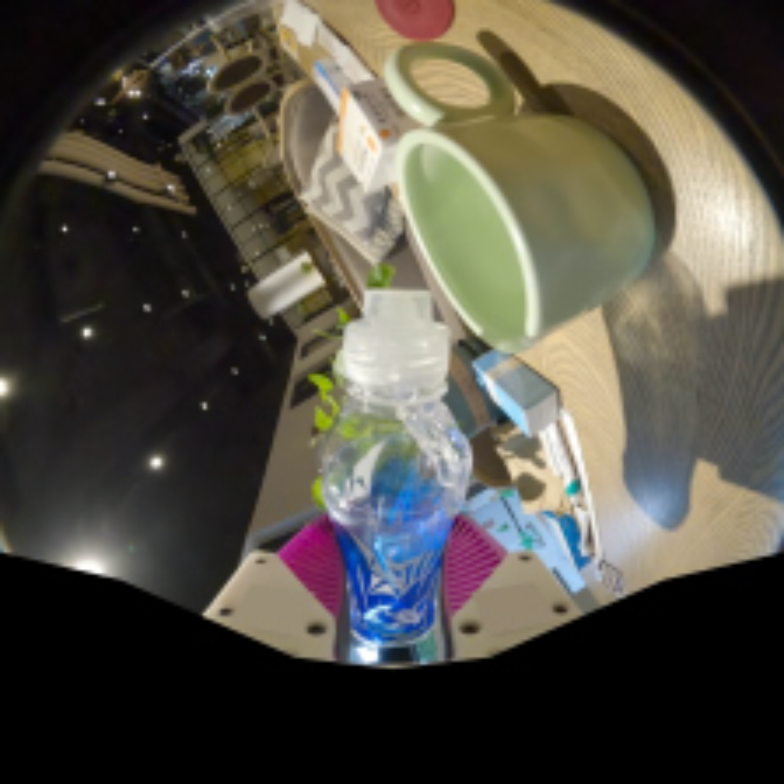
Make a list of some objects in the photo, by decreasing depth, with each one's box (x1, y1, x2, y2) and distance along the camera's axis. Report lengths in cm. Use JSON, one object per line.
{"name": "white paper towel roll", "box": [248, 252, 326, 318], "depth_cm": 479.1}
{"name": "gray chevron chair cushion", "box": [301, 119, 406, 262], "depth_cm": 101.1}
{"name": "light blue box", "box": [472, 350, 560, 438], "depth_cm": 28.7}
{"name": "light green mug", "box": [385, 42, 654, 354], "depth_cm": 7.0}

